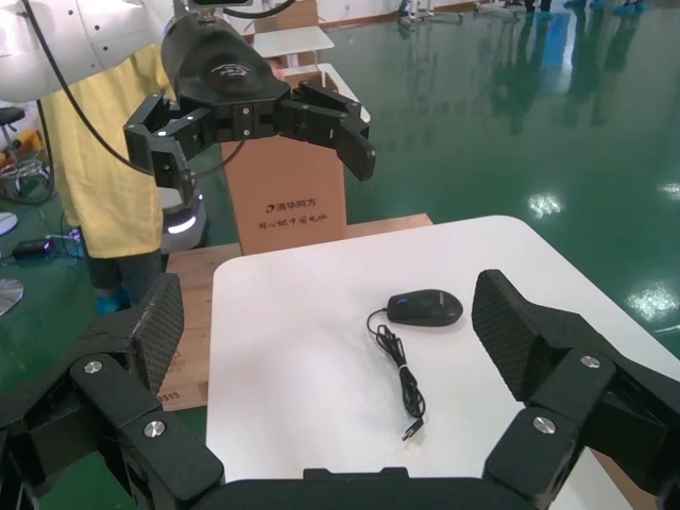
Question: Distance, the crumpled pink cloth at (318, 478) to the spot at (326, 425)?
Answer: Not in this picture.

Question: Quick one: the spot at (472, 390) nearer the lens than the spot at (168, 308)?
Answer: Nope.

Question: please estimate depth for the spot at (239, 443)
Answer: About 49.5 cm.

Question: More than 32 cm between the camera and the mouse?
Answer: Yep.

